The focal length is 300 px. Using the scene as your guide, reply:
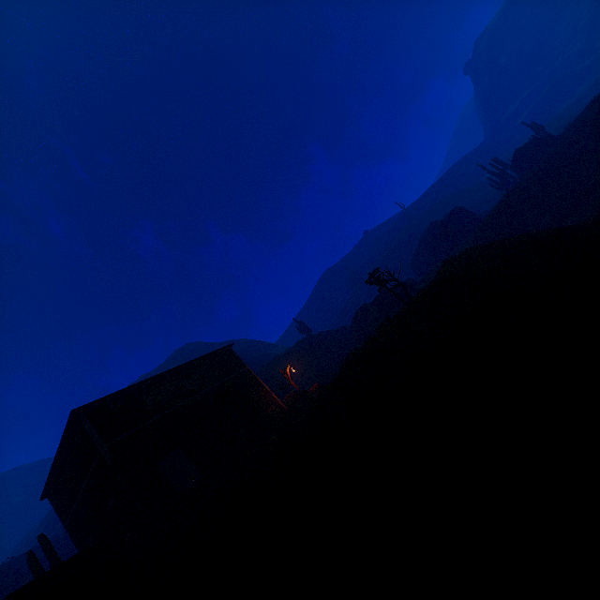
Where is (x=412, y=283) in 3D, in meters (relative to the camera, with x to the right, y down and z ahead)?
(13.29, -1.95, 35.59)

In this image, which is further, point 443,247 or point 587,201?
point 443,247

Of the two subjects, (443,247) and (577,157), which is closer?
(577,157)

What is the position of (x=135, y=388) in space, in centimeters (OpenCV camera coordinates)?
(-860, 463, 1569)

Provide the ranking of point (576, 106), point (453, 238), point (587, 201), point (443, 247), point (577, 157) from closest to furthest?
point (587, 201)
point (577, 157)
point (453, 238)
point (443, 247)
point (576, 106)

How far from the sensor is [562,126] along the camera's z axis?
177 feet

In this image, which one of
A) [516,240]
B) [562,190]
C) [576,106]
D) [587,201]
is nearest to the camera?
[516,240]

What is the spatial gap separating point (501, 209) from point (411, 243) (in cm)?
3291

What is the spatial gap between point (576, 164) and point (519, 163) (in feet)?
36.4

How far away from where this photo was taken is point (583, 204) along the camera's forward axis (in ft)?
82.4

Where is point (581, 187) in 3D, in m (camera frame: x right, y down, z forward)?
(24.77, -9.93, 26.38)

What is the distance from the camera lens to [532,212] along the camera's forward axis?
28.7 m

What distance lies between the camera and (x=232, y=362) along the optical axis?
21047 millimetres

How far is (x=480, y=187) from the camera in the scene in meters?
63.8

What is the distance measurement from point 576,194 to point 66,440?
40.7 m

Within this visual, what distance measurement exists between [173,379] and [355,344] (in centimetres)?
2395

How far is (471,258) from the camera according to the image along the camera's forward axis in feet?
55.9

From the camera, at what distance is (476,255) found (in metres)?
17.0

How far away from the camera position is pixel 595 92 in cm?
6375

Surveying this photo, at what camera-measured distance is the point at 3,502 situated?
252 ft

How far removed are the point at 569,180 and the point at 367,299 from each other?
1766 inches

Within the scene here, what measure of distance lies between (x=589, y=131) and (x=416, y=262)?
76.3ft

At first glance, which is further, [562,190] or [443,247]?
[443,247]
